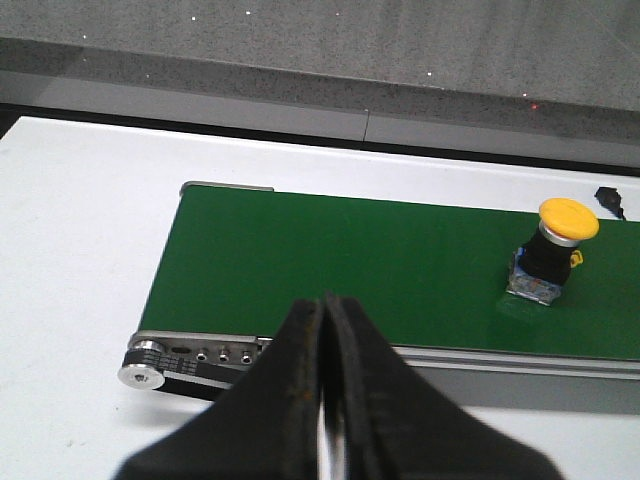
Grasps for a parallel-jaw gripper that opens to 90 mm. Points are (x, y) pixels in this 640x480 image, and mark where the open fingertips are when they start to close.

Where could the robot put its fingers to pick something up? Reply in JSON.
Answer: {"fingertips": [[509, 227], [593, 269]]}

